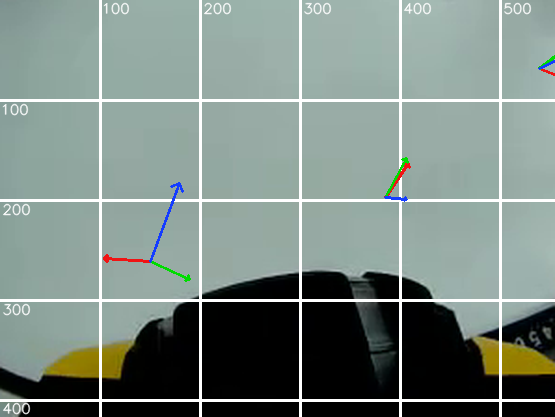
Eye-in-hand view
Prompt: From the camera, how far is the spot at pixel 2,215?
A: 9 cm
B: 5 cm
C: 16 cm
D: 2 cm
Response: C

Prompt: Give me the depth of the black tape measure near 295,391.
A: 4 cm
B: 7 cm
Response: B

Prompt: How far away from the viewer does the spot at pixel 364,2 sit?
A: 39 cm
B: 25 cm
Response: A

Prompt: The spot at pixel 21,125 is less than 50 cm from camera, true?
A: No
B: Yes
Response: B

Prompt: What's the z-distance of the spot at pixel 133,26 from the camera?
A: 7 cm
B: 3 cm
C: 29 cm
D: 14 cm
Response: C

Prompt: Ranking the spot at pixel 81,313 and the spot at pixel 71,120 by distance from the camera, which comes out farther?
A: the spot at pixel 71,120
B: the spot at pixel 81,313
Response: A

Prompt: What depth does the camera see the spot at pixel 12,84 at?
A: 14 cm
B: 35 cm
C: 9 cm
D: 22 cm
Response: D

